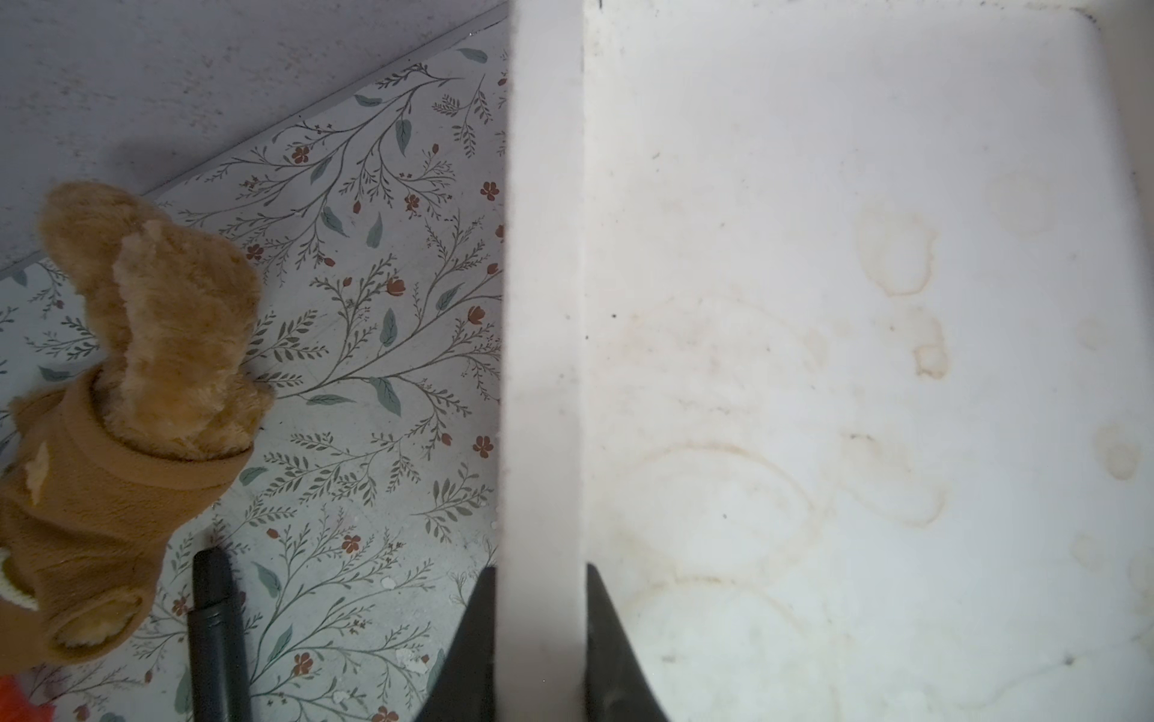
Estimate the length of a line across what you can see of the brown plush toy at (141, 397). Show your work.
Actual span ≈ 23.7 cm
Edges: (101, 654), (170, 220)
Apparent span = √((170 − 101)² + (654 − 220)²) = 439 px
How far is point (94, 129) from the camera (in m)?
0.31
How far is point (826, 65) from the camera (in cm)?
11.7
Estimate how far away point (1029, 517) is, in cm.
10.5
